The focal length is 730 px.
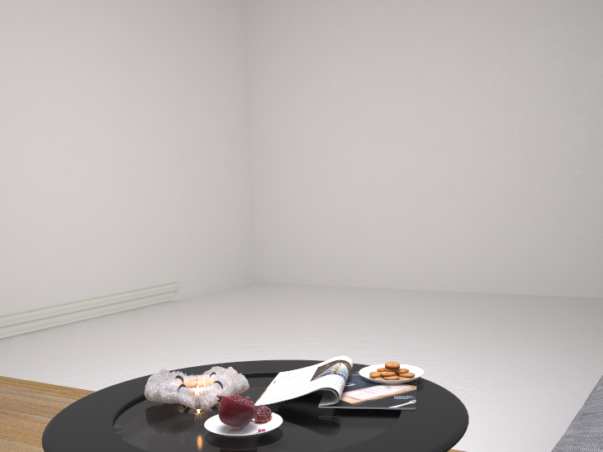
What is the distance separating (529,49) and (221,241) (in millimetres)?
3232

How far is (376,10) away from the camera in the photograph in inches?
261

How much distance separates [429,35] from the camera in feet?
20.9

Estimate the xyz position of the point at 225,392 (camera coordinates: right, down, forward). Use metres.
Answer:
(-0.18, 0.39, 1.72)

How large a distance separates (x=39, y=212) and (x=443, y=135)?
339 cm

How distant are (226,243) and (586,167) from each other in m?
3.29

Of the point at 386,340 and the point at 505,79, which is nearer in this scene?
the point at 386,340

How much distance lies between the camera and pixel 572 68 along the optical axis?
5792 millimetres

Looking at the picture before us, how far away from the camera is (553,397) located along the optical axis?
3.21m

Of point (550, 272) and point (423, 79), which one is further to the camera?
point (423, 79)

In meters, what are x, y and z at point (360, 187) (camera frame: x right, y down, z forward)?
(0.55, -0.36, 6.81)

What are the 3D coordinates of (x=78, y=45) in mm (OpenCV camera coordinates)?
(-1670, -1357, 5467)

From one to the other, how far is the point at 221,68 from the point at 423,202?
2.30 metres

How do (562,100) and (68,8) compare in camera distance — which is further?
(562,100)

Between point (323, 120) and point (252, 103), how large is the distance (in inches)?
33.2

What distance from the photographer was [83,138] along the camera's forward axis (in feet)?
18.1

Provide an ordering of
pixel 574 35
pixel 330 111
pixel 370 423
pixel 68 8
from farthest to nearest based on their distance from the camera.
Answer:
pixel 330 111
pixel 574 35
pixel 68 8
pixel 370 423

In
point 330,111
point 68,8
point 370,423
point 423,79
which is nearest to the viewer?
point 370,423

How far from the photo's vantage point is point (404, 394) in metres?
1.74

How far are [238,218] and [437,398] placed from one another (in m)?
5.60

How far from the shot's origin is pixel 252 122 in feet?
24.2

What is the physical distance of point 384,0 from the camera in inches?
259

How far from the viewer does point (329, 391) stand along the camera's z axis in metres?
1.78
